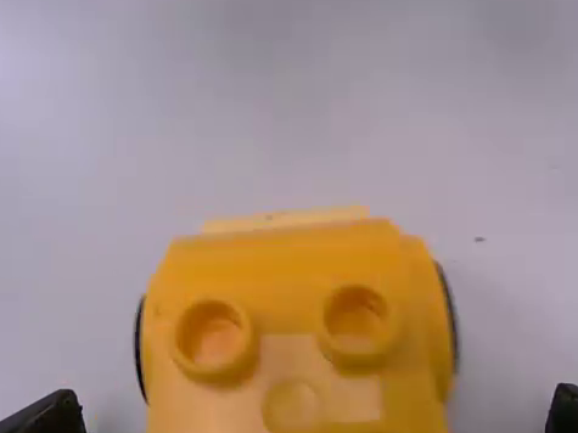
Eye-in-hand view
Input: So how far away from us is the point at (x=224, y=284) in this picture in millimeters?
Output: 72 mm.
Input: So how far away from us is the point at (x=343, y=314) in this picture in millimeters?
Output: 70 mm.
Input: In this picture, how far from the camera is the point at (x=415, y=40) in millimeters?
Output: 171 mm.
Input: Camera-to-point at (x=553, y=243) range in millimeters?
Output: 121 mm.
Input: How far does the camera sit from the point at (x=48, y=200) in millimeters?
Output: 145 mm.
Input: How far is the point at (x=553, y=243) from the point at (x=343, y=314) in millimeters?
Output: 81 mm.
